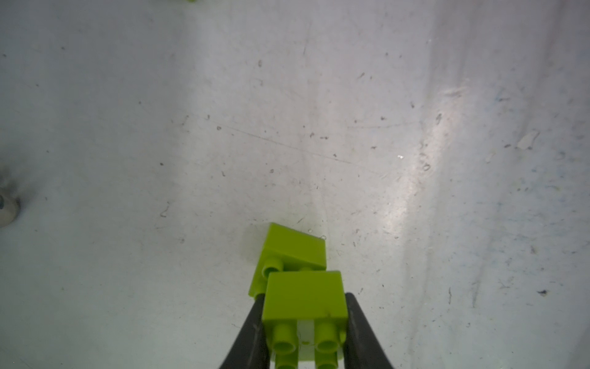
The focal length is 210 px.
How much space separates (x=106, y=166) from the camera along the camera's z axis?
9.3 cm

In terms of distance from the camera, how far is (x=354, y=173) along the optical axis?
9.3 cm

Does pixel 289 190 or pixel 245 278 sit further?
pixel 245 278

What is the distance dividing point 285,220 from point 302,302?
0.038 meters

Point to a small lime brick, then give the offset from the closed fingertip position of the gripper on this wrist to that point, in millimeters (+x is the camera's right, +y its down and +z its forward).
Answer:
(302, 286), offset (-1, -14, -16)

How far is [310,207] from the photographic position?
100 mm

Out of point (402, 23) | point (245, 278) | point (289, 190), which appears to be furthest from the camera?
point (245, 278)

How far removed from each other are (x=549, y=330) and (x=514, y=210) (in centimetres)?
10.4

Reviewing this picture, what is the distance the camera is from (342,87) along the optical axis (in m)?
0.080

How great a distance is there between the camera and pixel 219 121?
0.085 metres

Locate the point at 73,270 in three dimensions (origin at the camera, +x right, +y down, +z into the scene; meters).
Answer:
(-0.131, 0.045, 0.117)

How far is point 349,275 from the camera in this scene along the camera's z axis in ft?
0.384

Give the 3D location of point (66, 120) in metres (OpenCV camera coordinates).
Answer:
(-0.098, -0.025, 0.085)

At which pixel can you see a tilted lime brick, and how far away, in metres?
[293,245], 0.096 metres

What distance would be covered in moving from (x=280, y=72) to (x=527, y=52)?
0.294ft

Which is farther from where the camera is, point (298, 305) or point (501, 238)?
point (501, 238)

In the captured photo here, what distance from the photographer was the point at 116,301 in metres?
0.127

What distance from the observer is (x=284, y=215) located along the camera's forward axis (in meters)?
0.102

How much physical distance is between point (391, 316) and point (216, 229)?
4.62 inches
